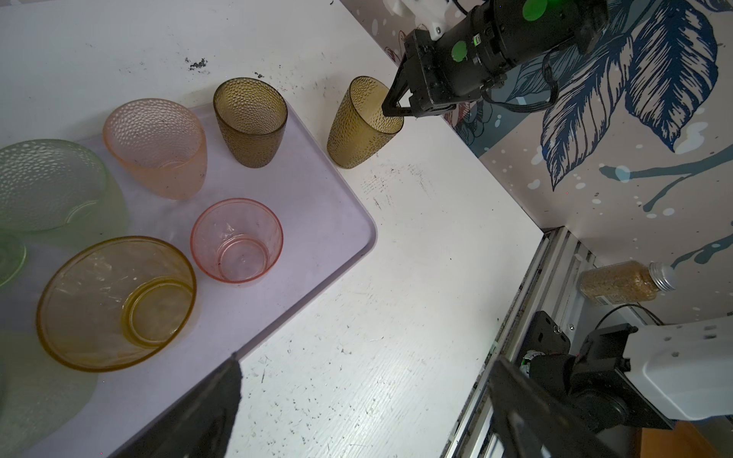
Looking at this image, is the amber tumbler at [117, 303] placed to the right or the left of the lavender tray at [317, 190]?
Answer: left
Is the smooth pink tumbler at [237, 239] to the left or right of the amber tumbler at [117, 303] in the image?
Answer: right
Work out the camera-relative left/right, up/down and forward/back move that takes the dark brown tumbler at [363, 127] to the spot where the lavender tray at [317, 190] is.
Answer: 64mm left, 59mm down, 66mm forward
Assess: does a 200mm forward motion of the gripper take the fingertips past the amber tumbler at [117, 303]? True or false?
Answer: true
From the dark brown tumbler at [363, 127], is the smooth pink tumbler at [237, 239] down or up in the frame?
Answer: down
